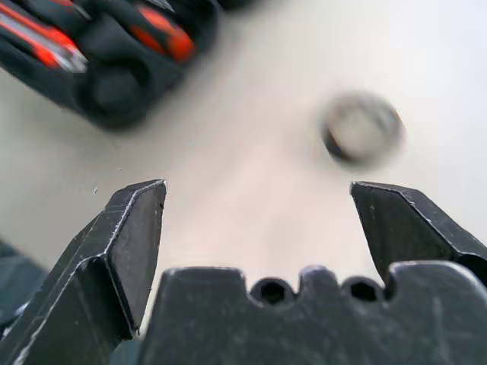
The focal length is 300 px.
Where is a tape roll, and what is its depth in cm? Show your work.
Pixel: (361, 129)
Endpoints: (324, 143), (396, 111)
Apparent span = √((396 - 324)² + (143 - 111)²) = 79 px
Physical span ≈ 5.7 cm
Distance = focal length × physical span / apparent span = 300 × 5.7 / 79 = 21.6 cm
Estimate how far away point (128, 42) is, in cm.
23.1
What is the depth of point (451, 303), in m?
0.045
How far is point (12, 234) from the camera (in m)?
0.206
